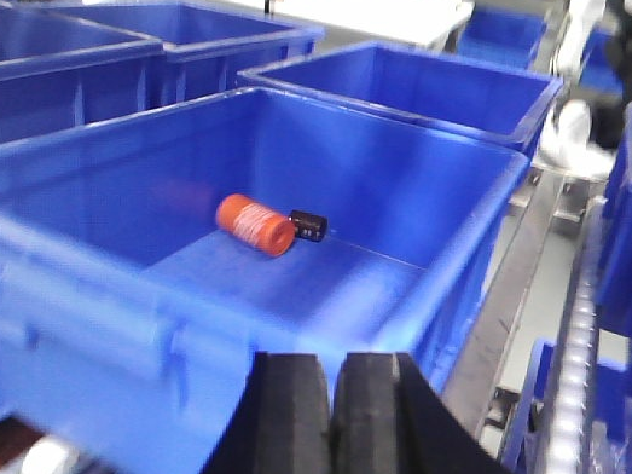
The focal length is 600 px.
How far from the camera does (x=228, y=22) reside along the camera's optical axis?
1.039 m

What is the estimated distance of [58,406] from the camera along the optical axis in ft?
1.254

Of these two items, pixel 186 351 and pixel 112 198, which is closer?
pixel 186 351

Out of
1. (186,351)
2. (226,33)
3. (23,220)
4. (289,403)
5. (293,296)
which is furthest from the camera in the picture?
(226,33)

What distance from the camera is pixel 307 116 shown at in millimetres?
688

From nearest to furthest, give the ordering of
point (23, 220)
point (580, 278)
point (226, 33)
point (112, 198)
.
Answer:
1. point (23, 220)
2. point (112, 198)
3. point (580, 278)
4. point (226, 33)

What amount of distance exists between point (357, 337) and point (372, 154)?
0.727 ft

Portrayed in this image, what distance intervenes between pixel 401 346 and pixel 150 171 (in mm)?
357

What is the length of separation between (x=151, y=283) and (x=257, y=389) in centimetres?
19.9

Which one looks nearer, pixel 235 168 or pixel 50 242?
pixel 50 242

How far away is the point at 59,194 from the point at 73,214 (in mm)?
25

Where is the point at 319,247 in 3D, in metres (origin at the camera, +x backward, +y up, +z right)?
(-0.686, -0.012, 0.004)

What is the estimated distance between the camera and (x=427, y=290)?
1.035 ft

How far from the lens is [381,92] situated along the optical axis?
3.451ft

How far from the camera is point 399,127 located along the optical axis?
645mm

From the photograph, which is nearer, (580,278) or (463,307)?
(463,307)

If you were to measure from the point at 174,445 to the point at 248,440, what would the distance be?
0.903 feet

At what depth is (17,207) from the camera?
429 millimetres

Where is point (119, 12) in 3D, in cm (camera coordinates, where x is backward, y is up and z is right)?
(-97.6, 36.4, -31.9)

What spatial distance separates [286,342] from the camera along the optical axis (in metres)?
0.262

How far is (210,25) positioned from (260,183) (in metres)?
0.457

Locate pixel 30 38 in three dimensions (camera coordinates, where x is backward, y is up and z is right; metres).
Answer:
(-0.828, 0.273, -0.390)

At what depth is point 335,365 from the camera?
0.879ft
